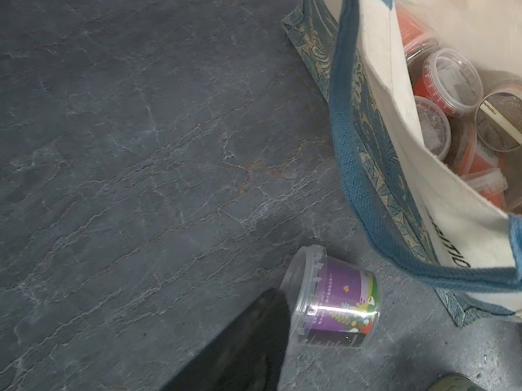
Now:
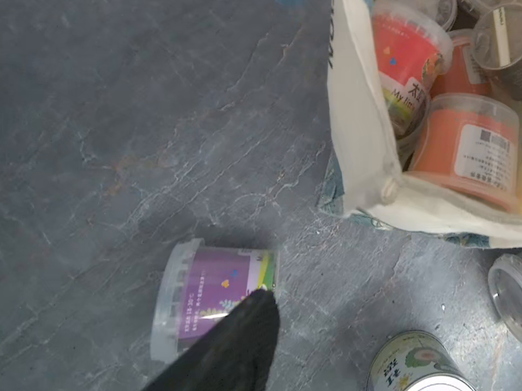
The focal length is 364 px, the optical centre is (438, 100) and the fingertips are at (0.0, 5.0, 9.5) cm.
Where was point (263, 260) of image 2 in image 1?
[369, 276]
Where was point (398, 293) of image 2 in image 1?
[451, 335]
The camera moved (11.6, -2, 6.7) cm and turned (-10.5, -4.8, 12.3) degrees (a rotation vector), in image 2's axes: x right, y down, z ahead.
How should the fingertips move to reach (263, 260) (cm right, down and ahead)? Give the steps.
Same point in image 1: (369, 276)
Lens distortion: small
Corrected for the turn = (369, 276) rotated by (10.5, 4.8, -12.3) degrees = (433, 205)
Disparity in x = 433 - 263 = 170 px
Pixels from centre = 433 - 438 = -5 px
Depth = (focal length × move right - pixels from centre × move ahead) / disparity = (364 × 11.6 - (-5) × 6.7) / 170 = (4222.4 - (-33.5)) / 170 = 4255.9 / 170 = 25.0 cm
Right of the camera ≈ -12.0 cm
Down from the camera ≈ 10.3 cm
Offset = (right, down, depth) - fingertips = (-12.0, 10.3, 25.0) - (0.0, 5.0, 9.5) = (-12.0, 5.3, 15.5) cm
Between the fingers? no
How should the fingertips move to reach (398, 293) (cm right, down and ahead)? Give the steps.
Same point in image 1: (451, 335)
Lens distortion: small
Corrected for the turn = (451, 335) rotated by (10.5, 4.8, -12.3) degrees = (518, 242)
Disparity in x = 518 - 398 = 120 px
Pixels from centre = 518 - 438 = 80 px
Depth = (focal length × move right - pixels from centre × move ahead) / disparity = (364 × 11.6 - 80 × 6.7) / 120 = (4222.4 - 536) / 120 = 3686.4 / 120 = 30.7 cm
Right of the camera ≈ -3.4 cm
Down from the camera ≈ 15.3 cm
Offset = (right, down, depth) - fingertips = (-3.4, 15.3, 30.7) - (0.0, 5.0, 9.5) = (-3.4, 10.3, 21.2) cm
Between the fingers? no
